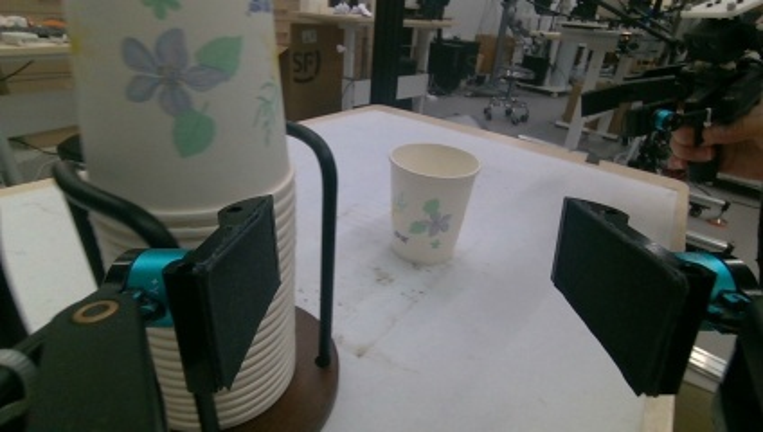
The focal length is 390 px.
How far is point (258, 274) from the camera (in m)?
0.087
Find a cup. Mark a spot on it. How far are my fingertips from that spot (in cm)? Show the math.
Where the fingertips would meet: at (415, 241), depth ≈ 11.4 cm
Cup: at (441, 198), depth ≈ 27.7 cm
Forward = object depth − fingertip depth = 27.7 − 11.4 = 16.3 cm
Right of the fingertips ≈ 3.3 cm
Down from the fingertips ≈ -1.9 cm
Total distance = √(forward² + right² + down²) = √(16.3² + 3.3² + (-1.9)²) = 16.7 cm
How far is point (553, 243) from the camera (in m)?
0.360
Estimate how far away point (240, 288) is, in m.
0.078
